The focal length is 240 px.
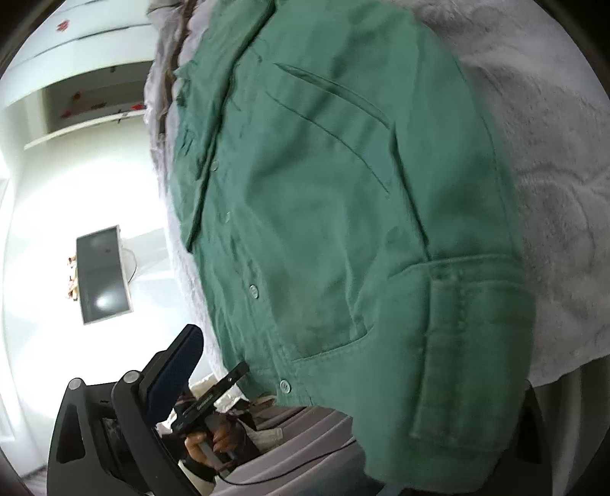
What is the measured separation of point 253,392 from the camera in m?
0.290

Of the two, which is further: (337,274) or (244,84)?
(244,84)

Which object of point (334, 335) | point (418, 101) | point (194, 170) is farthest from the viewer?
point (194, 170)

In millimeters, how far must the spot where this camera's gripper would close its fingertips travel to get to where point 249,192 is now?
103

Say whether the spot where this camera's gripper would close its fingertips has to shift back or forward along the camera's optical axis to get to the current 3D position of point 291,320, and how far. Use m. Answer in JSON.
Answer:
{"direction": "forward", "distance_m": 0.032}

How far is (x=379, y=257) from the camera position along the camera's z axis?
9.1 centimetres

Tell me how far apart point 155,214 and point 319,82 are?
2.051 m

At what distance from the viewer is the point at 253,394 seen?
291 mm

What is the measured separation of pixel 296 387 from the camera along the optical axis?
0.185 meters

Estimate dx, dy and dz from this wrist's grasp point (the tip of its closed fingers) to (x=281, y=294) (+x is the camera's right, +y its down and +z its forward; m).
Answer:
(-0.013, -0.012, 0.037)

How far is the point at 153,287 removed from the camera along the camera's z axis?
1503mm

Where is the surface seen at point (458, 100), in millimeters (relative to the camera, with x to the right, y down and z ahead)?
(50, -50, 48)

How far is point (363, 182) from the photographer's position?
0.303ft

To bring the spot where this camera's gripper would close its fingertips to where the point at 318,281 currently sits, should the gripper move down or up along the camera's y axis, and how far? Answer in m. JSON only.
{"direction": "up", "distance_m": 0.024}

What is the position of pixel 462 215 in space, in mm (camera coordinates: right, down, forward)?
(51, -14, 59)

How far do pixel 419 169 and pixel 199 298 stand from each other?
2.074 ft

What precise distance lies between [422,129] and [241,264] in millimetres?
227

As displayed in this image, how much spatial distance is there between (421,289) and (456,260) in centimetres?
1.6

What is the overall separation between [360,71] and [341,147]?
0.128ft

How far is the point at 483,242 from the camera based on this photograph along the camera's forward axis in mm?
54

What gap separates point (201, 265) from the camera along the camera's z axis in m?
0.425

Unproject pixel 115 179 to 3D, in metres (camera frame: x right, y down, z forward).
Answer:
(-1.674, -0.730, 1.572)

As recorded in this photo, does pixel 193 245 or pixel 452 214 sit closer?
pixel 452 214

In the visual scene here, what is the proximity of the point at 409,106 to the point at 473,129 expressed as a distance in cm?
2.8

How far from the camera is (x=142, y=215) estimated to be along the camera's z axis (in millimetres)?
1638

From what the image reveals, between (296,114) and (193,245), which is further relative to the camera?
(193,245)

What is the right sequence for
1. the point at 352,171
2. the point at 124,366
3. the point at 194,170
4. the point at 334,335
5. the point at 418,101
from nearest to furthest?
the point at 418,101 < the point at 352,171 < the point at 334,335 < the point at 194,170 < the point at 124,366
